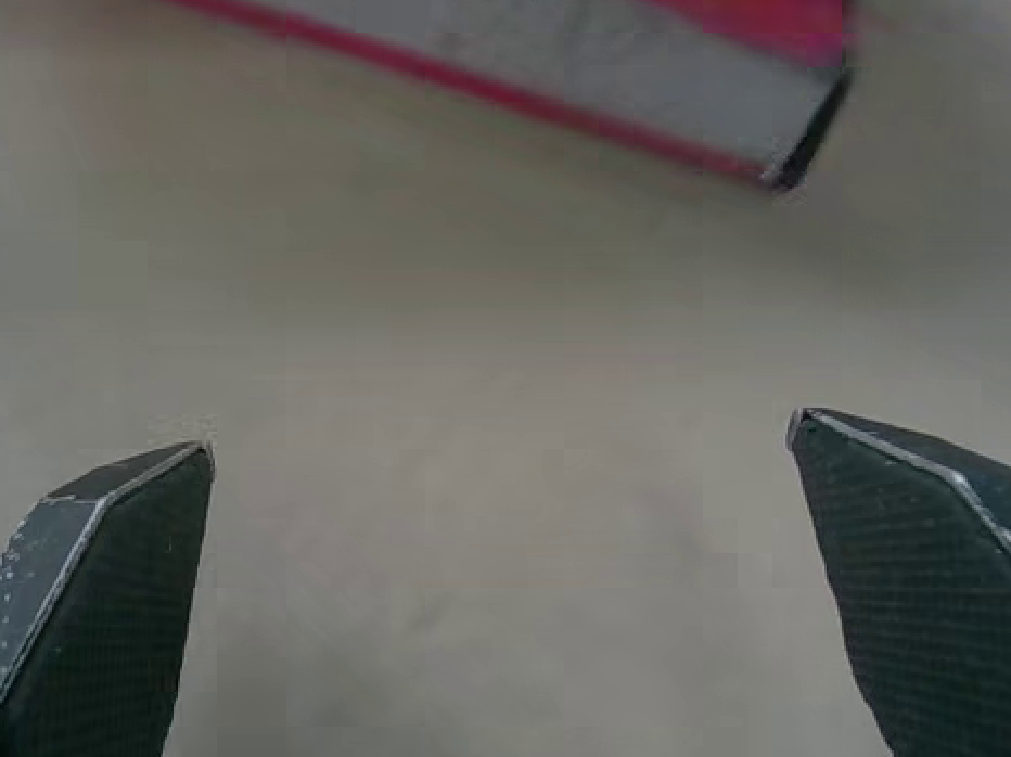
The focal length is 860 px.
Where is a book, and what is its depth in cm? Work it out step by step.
Position in the image: (682, 44)
Endpoints: (232, 18), (849, 66)
Span in pixels = √((849 − 232)² + (66 − 18)²) = 619 px
Actual span ≈ 12.2 cm
Depth = focal length × actual span ÷ span in pixels = 860 × 12.2 ÷ 619 = 16.9 cm
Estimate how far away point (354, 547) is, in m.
0.12
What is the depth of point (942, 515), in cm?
7.4
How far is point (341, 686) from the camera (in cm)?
10.9
